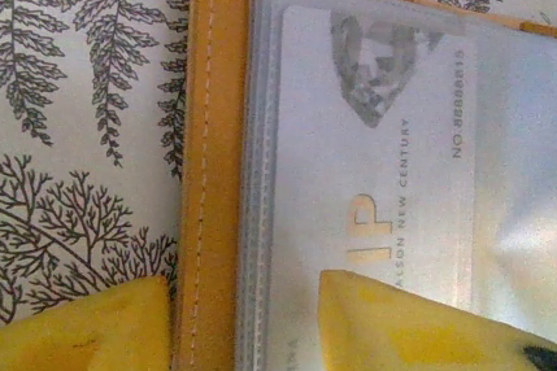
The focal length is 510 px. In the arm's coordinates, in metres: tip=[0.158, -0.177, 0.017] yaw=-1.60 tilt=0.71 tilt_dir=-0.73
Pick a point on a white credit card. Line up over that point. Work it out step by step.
White credit card: pixel (377, 96)
Spot straight below the gripper: (242, 298)
Offset right in the picture ≈ 0.029 m
Offset up in the picture ≈ 0.038 m
Picture right, in the arm's axes = (cos(yaw), sin(yaw)) = (cos(-1.60), sin(-1.60)) = (-0.029, -1.000)
Picture up, in the arm's axes = (-sin(yaw), cos(yaw)) = (1.000, -0.029)
Move = offset right · picture right + offset up · picture up = 0.029 · (-0.029, -1.000) + 0.038 · (1.000, -0.029) = (0.037, -0.030) m
Target = tip + move = (0.158, -0.177) + (0.037, -0.030) = (0.195, -0.207) m
Length of the move = √(0.037² + (-0.030)²) = 0.048 m
Lined up already (within 0.02 m)? 0.048 ≥ 0.02, so no
